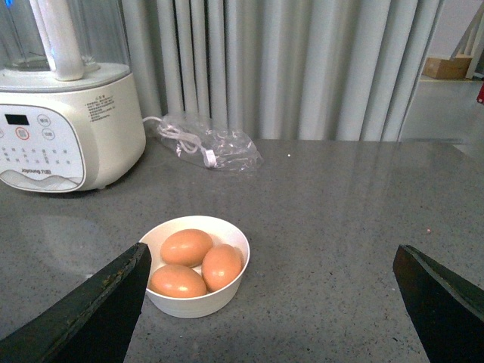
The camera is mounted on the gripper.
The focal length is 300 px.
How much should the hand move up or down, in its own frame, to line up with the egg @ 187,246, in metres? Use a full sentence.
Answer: The up/down move of the end effector in its own frame that lines it up with the egg @ 187,246 is 0.150 m down.
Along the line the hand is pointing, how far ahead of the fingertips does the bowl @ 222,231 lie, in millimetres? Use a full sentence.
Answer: The fingertips would come level with the bowl @ 222,231 after a forward move of 201 mm.
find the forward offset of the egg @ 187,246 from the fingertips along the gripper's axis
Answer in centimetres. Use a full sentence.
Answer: In the pointing direction, the distance still to close between the jaws and the egg @ 187,246 is 17.2 cm.
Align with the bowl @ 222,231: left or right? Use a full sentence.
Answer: With respect to the fingers, the bowl @ 222,231 is located on the left.
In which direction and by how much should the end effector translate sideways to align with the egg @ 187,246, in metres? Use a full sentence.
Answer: The TCP must translate sideways to align with the egg @ 187,246, by 0.068 m left.
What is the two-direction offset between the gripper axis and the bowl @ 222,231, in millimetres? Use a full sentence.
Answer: The alignment correction needed for the bowl @ 222,231 in the gripper's frame is 32 mm left and 152 mm down.
